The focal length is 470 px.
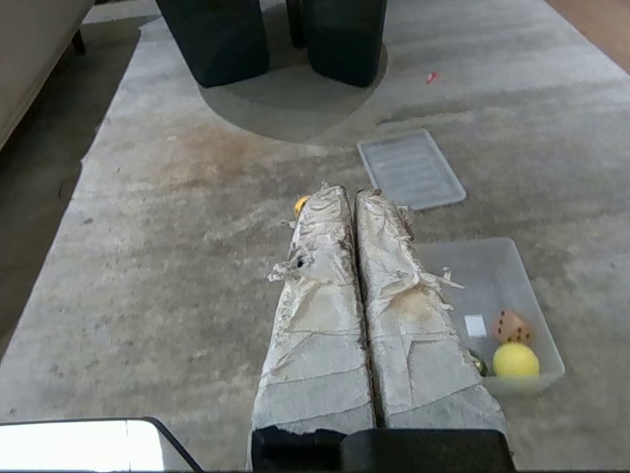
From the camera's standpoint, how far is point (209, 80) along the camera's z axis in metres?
1.49

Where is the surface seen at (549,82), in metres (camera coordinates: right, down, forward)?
(0.666, -0.440, 1.339)

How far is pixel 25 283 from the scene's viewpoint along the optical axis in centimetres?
100.8

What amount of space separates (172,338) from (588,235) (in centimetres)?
83.7

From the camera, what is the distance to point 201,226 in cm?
107.0

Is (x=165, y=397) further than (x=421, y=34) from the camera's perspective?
No

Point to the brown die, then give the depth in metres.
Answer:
(512,325), 0.757 metres

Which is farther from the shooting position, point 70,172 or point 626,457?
point 70,172

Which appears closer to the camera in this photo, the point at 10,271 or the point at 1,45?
the point at 10,271

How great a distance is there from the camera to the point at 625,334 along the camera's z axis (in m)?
0.79

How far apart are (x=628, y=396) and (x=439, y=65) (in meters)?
1.08

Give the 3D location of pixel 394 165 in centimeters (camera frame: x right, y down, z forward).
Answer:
(19.0, -17.1, 114.6)

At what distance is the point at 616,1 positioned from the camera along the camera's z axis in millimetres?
1668

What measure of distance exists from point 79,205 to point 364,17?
0.88 meters

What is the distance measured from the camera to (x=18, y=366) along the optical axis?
2.838 ft

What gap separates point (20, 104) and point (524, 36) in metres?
1.54

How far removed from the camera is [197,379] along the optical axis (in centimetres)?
81.2

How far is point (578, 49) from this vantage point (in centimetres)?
145.6
